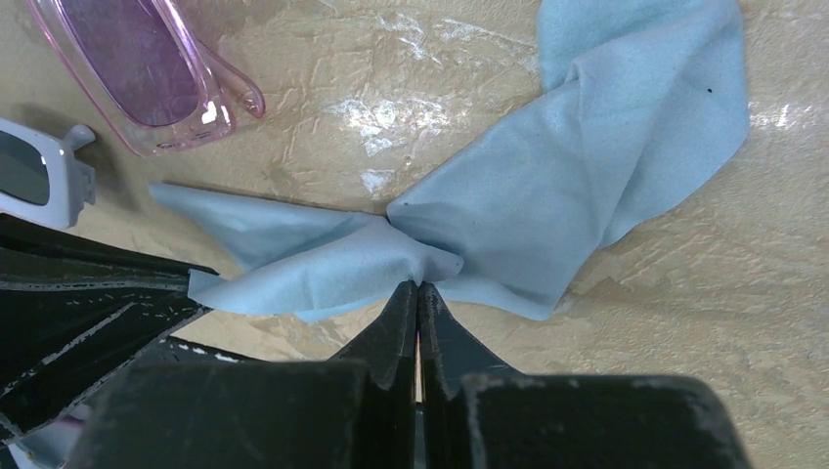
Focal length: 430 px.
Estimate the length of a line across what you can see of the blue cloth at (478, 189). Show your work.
Real size ~ 17.8 cm
Opposite edges: (223, 311), (744, 64)
Size in pixels = sqrt((744 - 223)**2 + (311 - 64)**2) = 577 px
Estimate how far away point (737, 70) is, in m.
0.095
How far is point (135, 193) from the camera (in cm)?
21.1
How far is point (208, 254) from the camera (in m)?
0.215
